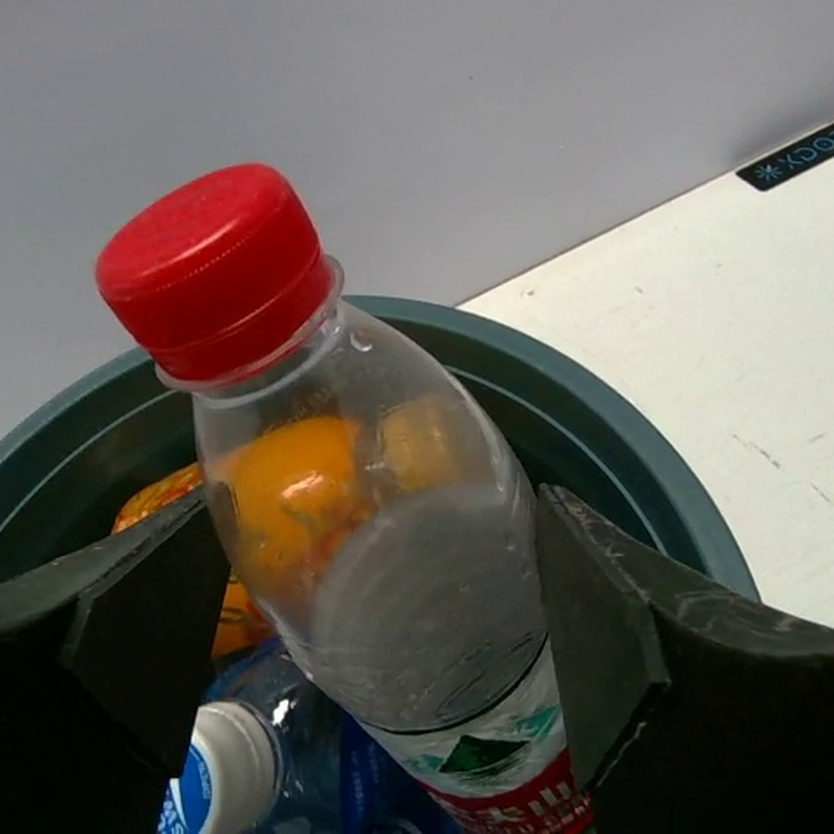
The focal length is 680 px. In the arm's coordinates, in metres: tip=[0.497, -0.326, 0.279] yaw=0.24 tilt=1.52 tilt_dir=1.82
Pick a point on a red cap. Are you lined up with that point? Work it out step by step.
Red cap: pixel (218, 273)
Going straight down, the gripper lands at: (383, 500)
Error right in the image ≈ -0.007 m
Error up in the image ≈ -0.003 m
Image right, in the arm's axes = (cos(yaw), sin(yaw)) = (cos(0.24), sin(0.24)) = (0.971, 0.238)
Image up, in the arm's axes = (-sin(yaw), cos(yaw)) = (-0.238, 0.971)
Move = error right × image right + error up × image up = -0.007 × (0.971, 0.238) + (-0.003) × (-0.238, 0.971) = (-0.006, -0.005) m
New position = tip + move = (0.497, -0.326) + (-0.006, -0.005) = (0.491, -0.331) m
Distance to move = √((-0.006)² + (-0.005)²) = 0.008 m
Lined up (within 0.02 m)? 0.008 < 0.02, so yes
